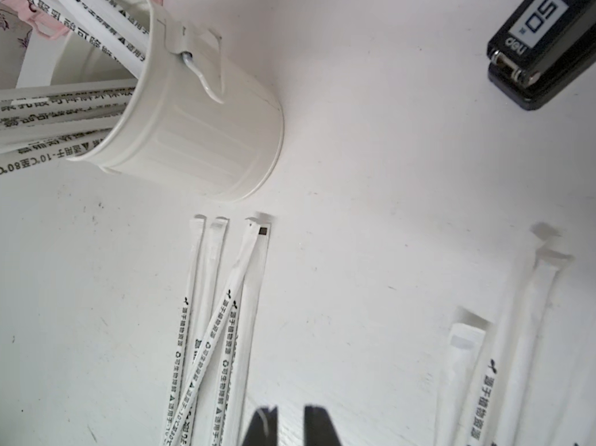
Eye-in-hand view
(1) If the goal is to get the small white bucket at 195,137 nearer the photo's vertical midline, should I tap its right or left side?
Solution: Left
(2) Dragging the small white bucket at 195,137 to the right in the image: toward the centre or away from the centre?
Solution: Toward the centre
